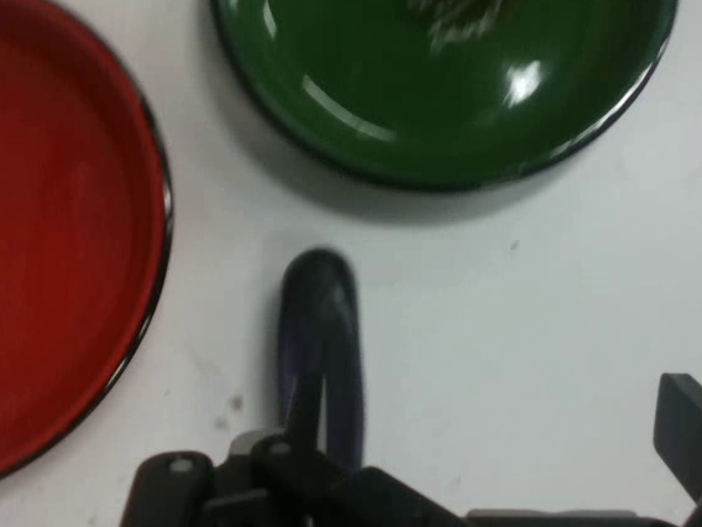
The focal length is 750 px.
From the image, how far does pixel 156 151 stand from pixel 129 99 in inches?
1.08

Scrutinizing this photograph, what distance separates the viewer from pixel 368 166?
0.343m

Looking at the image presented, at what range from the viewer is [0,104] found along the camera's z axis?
1.207 feet

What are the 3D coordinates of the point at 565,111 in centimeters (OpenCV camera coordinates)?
(10.3, -7.3, 36.0)

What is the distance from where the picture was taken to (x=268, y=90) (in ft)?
1.130

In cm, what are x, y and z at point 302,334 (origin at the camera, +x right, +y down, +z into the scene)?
(-2.1, 3.0, 31.7)

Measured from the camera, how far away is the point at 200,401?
1.169 ft

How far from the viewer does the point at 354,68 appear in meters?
0.370

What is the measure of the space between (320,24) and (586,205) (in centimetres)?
15.9

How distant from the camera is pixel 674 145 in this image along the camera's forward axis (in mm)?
369

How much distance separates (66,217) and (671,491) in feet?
1.025

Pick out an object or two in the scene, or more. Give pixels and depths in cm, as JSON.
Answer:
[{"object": "green plate", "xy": [338, 98], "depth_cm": 36.7}, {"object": "red plate", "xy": [41, 248], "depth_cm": 36.0}, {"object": "eggplant", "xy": [320, 347], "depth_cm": 31.4}]

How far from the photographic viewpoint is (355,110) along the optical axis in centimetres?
36.6

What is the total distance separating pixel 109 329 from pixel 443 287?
0.157m

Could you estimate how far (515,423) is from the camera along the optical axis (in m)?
0.353
